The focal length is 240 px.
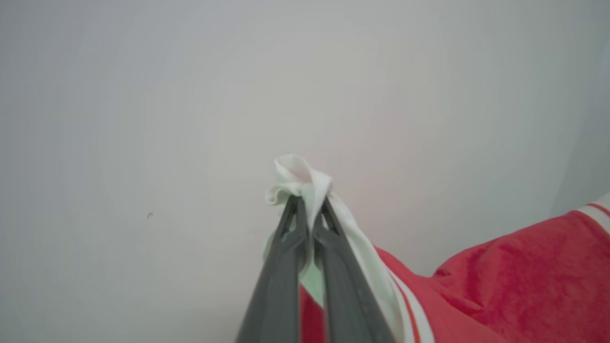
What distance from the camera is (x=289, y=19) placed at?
0.26 m

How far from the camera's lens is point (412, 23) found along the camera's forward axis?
31.8 centimetres

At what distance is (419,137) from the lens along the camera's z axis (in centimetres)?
33.1

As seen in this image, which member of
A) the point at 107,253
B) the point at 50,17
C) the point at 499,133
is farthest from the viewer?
the point at 499,133

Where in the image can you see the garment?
[513,287]

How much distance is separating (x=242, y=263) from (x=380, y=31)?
1.169 ft

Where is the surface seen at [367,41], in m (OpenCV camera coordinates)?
(0.079, -0.164, 0.298)

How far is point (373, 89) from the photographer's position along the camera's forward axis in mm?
300

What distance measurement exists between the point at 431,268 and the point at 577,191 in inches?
13.66

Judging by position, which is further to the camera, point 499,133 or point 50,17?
point 499,133

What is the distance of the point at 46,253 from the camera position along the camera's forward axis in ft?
0.91

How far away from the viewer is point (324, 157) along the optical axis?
311 mm

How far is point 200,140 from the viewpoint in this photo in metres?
0.27

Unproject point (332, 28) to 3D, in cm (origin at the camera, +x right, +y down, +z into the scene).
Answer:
(3.3, -17.3, 28.6)

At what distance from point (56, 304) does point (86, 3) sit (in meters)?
0.36

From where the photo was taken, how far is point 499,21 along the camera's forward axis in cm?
33.8

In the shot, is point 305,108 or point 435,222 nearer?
point 305,108

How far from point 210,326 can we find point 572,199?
2.270ft
